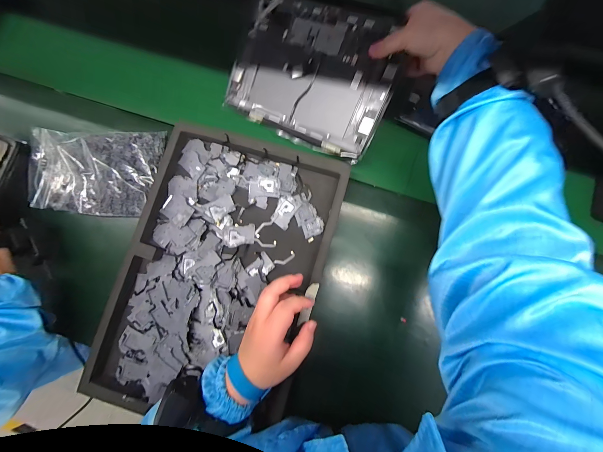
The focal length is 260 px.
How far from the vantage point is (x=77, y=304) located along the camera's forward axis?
496 mm

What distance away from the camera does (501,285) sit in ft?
0.692

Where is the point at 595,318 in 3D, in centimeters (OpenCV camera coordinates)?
(20.2, 6.4, 18.0)

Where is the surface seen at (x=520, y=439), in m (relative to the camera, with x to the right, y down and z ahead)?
(0.126, 0.123, 0.150)

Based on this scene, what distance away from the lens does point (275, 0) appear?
15.30 inches

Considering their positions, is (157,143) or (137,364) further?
(157,143)

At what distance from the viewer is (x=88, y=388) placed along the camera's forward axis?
363 millimetres

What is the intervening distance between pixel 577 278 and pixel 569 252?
0.026m

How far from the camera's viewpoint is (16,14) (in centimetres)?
53.3

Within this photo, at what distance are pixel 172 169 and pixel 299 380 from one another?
38.0 cm

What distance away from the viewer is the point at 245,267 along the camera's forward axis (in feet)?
1.308

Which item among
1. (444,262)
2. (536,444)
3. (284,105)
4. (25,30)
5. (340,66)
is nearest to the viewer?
(536,444)

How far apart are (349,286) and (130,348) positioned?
33.8 cm

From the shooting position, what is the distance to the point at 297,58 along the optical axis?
15.43 inches

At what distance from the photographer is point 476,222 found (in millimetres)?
245

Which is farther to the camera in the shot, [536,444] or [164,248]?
[164,248]

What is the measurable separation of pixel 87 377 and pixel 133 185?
28.2 cm

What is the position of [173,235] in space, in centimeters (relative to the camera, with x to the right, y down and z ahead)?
(-19.8, 1.4, 40.4)

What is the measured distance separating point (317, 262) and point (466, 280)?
0.625 feet

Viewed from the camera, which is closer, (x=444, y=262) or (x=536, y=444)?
(x=536, y=444)

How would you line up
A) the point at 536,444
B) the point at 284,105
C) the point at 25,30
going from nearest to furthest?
1. the point at 536,444
2. the point at 284,105
3. the point at 25,30

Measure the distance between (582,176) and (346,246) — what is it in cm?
41.1

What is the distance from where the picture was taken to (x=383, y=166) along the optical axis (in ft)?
1.459
